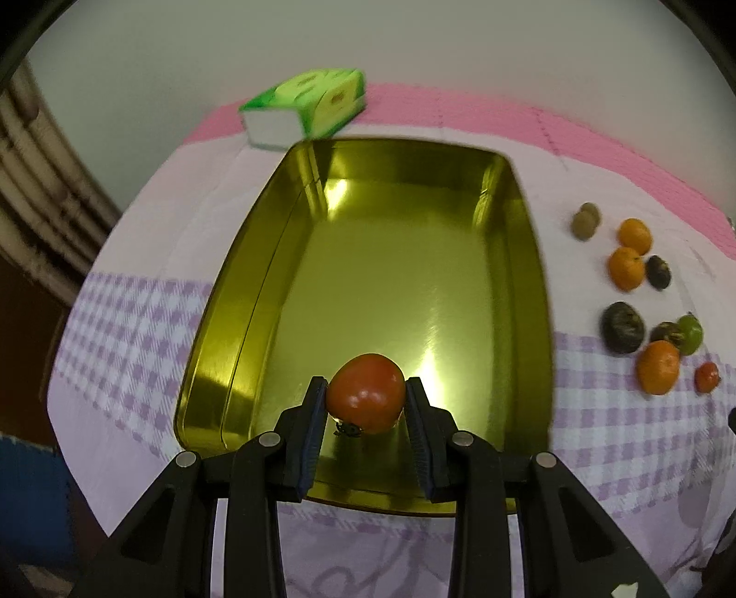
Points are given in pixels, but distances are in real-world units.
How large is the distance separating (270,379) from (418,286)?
0.110m

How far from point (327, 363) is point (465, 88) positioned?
0.443m

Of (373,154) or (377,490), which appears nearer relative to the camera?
(377,490)

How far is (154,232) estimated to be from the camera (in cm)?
24.5

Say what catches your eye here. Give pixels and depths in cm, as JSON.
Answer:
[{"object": "green tissue pack", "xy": [306, 107], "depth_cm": 23.2}, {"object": "gold tin tray", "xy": [258, 299], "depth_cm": 16.7}]

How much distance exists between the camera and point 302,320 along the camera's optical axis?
17.9 centimetres

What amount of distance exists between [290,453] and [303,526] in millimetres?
97

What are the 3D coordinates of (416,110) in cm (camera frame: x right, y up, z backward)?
(6.4, 25.1, -31.5)

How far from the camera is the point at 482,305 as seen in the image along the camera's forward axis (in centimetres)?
17.5

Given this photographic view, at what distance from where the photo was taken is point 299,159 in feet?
0.668

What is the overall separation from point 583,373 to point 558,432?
0.045m

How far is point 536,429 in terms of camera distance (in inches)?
4.20

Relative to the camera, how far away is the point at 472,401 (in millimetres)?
147

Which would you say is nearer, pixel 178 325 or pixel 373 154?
pixel 178 325

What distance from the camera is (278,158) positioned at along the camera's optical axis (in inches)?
10.92

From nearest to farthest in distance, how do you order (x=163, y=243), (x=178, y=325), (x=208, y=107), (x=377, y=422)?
(x=377, y=422), (x=178, y=325), (x=163, y=243), (x=208, y=107)

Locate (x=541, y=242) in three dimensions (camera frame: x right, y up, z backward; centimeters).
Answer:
(14.2, 4.8, -19.9)

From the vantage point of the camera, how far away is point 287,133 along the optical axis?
0.855ft
